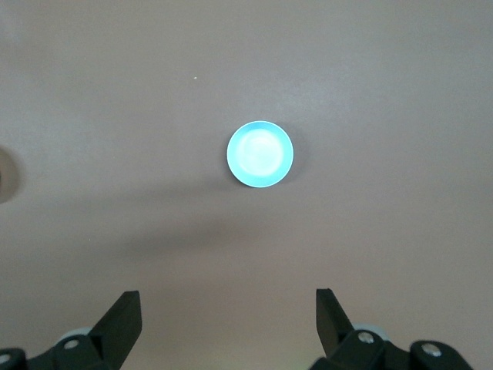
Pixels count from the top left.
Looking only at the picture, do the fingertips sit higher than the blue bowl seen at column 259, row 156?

No.

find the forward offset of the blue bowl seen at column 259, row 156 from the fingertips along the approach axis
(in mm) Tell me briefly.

421mm along the approach axis.

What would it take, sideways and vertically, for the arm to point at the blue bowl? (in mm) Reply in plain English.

Needs 35mm right and 69mm up to point at the blue bowl.

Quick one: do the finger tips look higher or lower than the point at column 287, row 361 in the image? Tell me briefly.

The finger tips are higher in the image.

